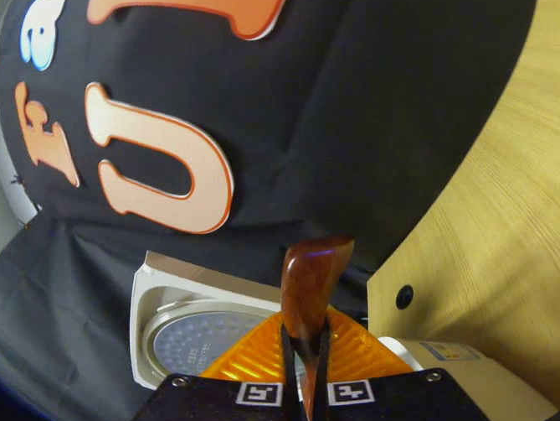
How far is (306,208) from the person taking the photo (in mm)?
463

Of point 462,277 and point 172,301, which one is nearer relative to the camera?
point 172,301

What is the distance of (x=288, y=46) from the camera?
0.272 m

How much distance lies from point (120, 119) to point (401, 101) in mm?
438

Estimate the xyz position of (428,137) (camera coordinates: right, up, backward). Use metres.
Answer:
(0.224, 0.121, -0.345)

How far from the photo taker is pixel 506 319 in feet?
0.742

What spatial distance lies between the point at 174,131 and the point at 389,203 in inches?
15.19

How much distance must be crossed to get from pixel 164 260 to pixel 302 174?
0.869 feet

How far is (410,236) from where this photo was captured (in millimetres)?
539

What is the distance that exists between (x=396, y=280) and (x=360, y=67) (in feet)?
1.630

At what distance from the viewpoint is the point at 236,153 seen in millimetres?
395

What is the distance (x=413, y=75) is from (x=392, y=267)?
476 mm

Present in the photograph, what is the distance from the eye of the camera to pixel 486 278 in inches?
11.59

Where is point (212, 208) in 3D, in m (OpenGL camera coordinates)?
(-0.124, 0.003, -0.478)

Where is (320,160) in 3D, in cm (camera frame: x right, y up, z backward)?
(6.0, 8.4, -39.1)

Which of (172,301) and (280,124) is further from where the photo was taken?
(280,124)

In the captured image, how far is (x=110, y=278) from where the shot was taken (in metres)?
0.808

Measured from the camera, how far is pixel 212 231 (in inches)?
20.51

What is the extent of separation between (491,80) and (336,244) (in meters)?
0.407

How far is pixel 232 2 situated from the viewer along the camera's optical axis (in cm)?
22.8

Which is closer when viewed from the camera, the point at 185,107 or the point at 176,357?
the point at 176,357

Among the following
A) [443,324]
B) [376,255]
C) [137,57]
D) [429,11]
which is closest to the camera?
[429,11]

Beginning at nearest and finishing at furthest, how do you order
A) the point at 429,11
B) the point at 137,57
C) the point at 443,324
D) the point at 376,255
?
1. the point at 429,11
2. the point at 137,57
3. the point at 443,324
4. the point at 376,255
